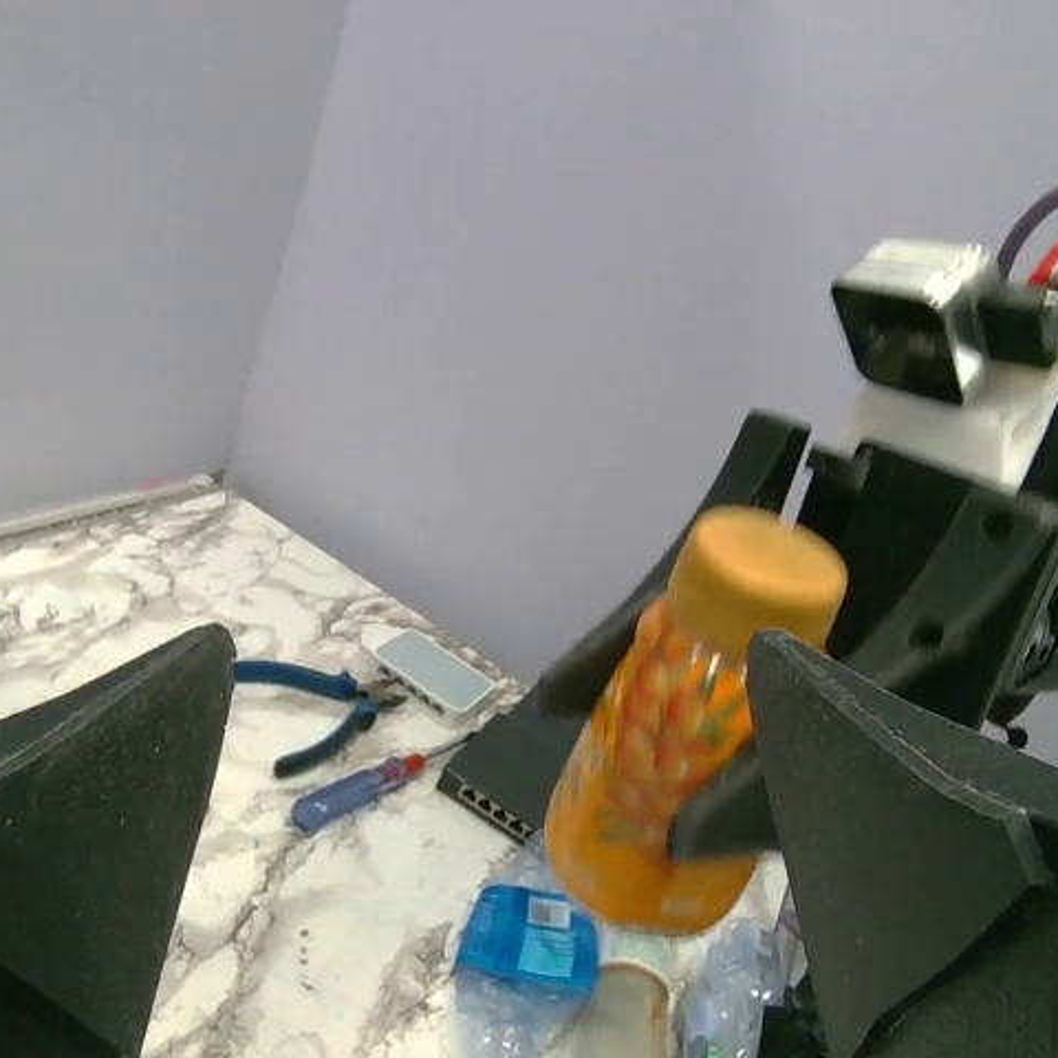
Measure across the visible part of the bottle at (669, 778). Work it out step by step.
Actual size ≈ 11.8 cm
Edges: (621, 927), (758, 511)
Size in pixels = √((758 - 621)² + (927 - 511)²) = 438 px
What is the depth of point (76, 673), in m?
0.646
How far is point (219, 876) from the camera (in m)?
0.546
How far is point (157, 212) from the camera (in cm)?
75.2
